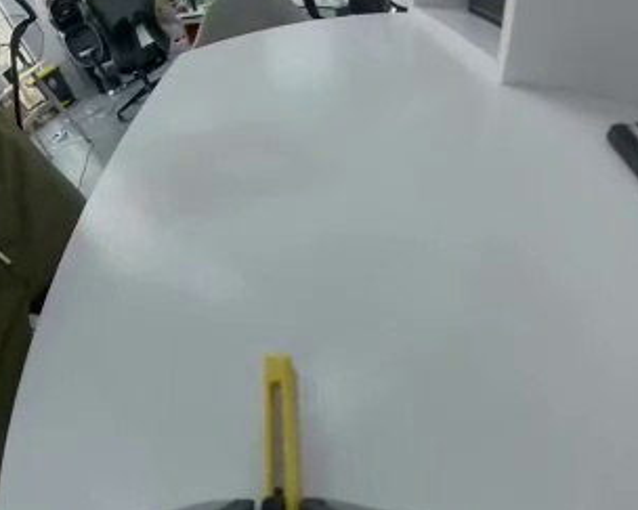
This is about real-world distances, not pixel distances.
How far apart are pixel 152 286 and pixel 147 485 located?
0.10 metres

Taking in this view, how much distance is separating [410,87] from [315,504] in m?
0.30

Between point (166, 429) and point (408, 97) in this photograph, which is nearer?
point (166, 429)

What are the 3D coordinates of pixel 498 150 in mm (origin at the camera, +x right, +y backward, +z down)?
(116, -201, -72)

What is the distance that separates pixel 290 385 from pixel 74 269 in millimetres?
173

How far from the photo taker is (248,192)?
0.20m

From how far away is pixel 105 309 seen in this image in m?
0.15

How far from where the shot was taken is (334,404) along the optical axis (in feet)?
0.36

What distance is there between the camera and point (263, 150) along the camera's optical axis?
0.23 metres

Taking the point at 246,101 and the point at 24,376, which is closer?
the point at 24,376

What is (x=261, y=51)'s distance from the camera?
1.259 ft

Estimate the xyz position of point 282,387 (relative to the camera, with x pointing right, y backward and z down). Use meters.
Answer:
(-0.014, -0.116, 0.051)

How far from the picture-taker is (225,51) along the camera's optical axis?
0.41 m

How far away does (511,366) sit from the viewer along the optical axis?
113 millimetres

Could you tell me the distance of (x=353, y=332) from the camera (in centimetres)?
12.9

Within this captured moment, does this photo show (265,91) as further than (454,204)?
Yes

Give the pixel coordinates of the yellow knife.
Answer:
(275, 450)

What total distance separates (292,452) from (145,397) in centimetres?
7.3
